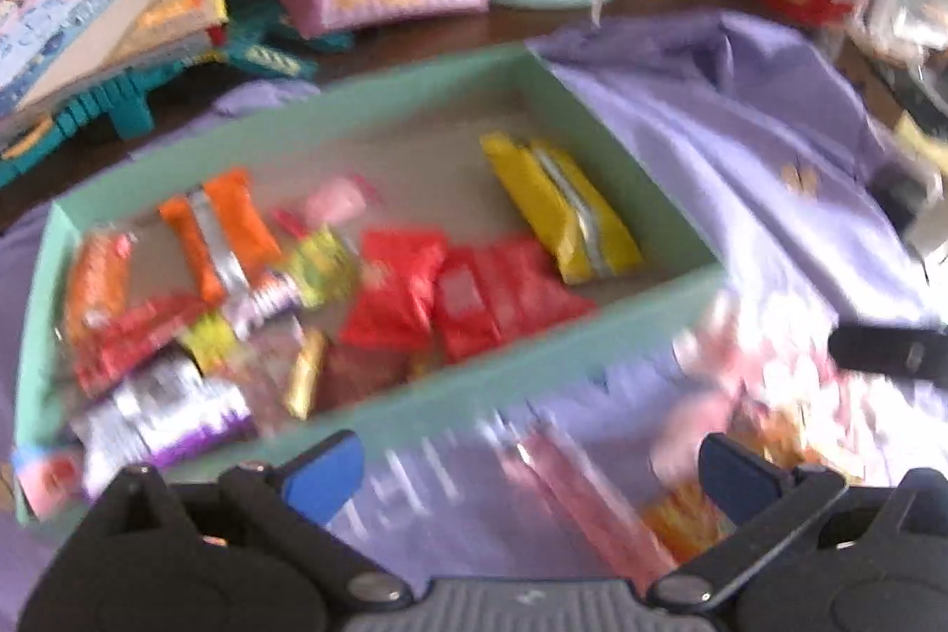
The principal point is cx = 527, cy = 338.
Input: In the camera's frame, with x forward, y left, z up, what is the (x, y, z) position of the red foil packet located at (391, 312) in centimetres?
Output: (26.6, 7.1, -0.2)
